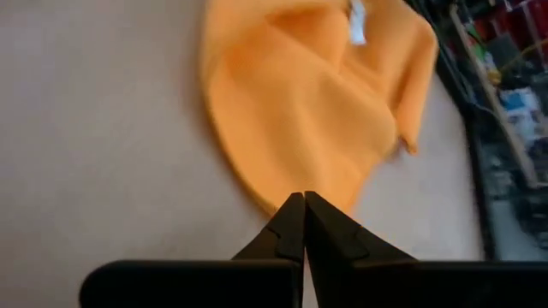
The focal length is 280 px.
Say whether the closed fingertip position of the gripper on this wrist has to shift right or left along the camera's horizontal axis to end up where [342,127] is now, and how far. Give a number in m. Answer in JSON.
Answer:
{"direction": "right", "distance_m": 0.035}

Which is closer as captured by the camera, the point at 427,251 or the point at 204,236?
the point at 204,236

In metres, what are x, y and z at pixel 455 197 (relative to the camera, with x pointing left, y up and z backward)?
(-0.248, -0.056, -0.376)

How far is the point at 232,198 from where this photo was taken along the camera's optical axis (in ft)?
0.42

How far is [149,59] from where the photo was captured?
0.387 ft

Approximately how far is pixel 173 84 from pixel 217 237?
0.230 ft

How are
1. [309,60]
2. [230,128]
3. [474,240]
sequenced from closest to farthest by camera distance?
[230,128]
[309,60]
[474,240]

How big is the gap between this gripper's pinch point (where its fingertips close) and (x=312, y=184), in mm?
53

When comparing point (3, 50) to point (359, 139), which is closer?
point (3, 50)

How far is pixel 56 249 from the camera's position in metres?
0.08

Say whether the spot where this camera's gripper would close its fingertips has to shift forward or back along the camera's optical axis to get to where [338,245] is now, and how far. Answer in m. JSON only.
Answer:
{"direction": "back", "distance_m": 0.045}

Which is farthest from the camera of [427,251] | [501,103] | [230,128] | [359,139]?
[501,103]

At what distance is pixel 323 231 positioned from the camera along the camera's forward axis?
0.246 ft

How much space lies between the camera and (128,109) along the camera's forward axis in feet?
0.35

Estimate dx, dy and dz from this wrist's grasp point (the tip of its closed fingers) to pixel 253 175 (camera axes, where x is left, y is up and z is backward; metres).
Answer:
(0.021, 0.009, -0.031)

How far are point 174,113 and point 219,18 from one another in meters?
0.06

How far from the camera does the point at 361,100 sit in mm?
192

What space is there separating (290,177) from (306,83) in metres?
0.06

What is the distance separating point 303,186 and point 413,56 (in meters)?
0.18

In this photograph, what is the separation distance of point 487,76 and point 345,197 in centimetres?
251.6

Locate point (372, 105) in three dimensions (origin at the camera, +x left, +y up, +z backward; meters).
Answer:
(-0.070, 0.036, -0.198)

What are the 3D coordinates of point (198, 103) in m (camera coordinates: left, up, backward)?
(0.036, 0.025, -0.129)

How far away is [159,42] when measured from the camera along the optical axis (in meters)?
0.12

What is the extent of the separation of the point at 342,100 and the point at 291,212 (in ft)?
0.40

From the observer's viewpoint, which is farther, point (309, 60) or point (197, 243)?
point (309, 60)

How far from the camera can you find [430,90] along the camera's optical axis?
446 mm

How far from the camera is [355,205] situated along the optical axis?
198mm
